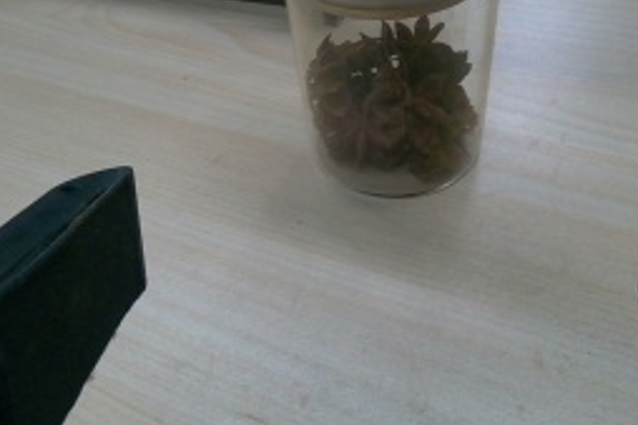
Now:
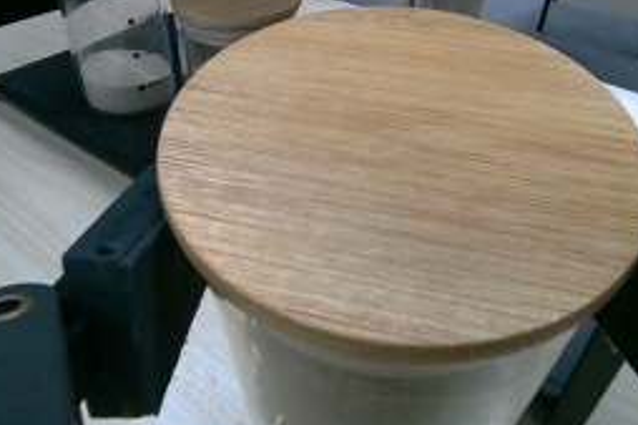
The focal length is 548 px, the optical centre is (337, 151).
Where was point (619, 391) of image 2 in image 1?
out of view
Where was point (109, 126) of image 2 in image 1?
out of view
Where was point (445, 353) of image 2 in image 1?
on the gripper
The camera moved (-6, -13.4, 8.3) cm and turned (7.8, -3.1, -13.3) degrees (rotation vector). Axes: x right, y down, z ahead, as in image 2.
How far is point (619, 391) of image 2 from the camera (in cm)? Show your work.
In image 1: out of view, so can't triangulate
Depth ~ 21.9 cm
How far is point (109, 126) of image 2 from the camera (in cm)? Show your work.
In image 1: out of view, so can't triangulate
Depth ~ 33.3 cm
